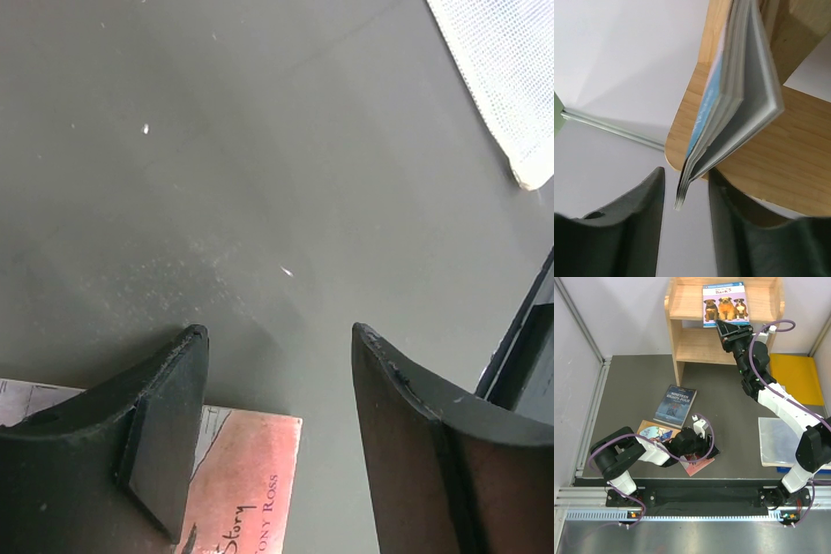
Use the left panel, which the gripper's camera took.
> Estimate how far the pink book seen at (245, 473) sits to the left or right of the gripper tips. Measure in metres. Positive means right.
-0.010
